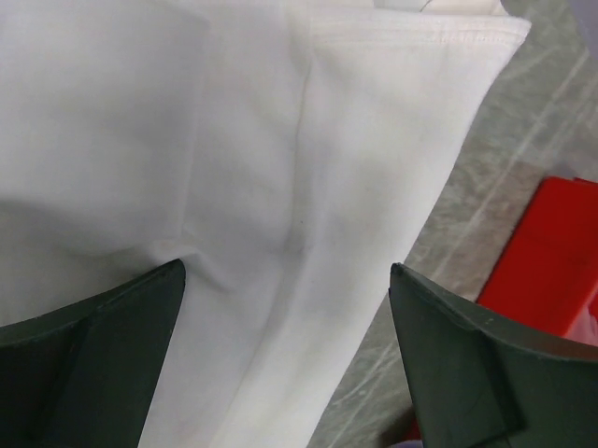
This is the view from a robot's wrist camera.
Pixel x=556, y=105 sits 287 millimeters from the camera.
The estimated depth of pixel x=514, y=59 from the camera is 228 millimeters.
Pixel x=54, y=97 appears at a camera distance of 104 millimeters.
